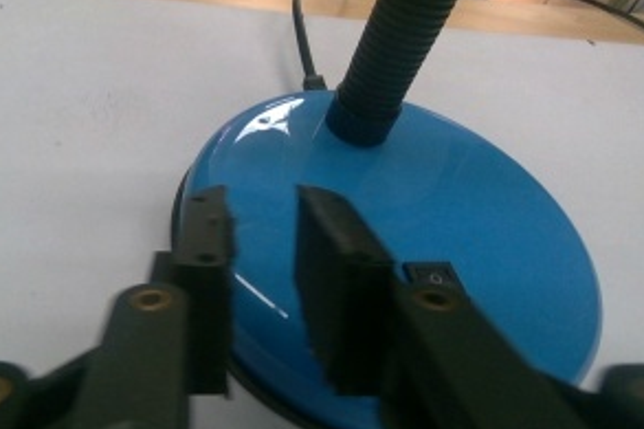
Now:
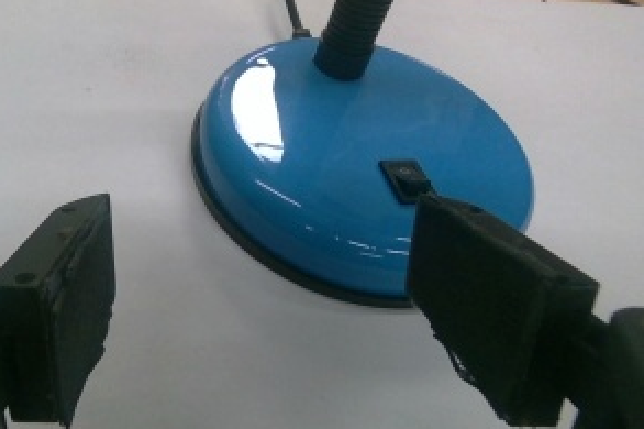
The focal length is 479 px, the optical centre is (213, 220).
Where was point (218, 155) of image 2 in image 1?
hidden
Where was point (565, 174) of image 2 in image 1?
[630, 265]
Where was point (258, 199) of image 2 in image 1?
[244, 311]
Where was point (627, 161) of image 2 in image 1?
out of view
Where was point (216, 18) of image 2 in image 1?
[217, 57]
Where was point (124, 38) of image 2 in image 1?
[108, 79]
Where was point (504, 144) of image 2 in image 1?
[559, 236]
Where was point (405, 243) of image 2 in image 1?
hidden
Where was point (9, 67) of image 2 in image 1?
out of view
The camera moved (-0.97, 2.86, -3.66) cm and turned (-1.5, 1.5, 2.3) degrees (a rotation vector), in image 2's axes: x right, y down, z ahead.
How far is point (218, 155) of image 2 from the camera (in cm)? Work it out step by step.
Same point in image 1: hidden, so can't triangulate
Estimated depth ≈ 17.9 cm
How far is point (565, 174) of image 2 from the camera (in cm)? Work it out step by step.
Same point in image 1: (630, 265)
Lens distortion: small
Corrected for the turn = (630, 265) rotated by (1.5, -1.5, -2.3) degrees = (609, 235)
Parallax in y = 235 - 174 = 61 px
Pixels from centre = 235 - 220 = 15 px
Depth = (focal length * move down - pixels from centre * move ahead) / parallax = (479 * 2.86 - 15 * (-3.66)) / 61 = (1369.94 - (-54.9)) / 61 = 1424.84 / 61 = 23.4 cm
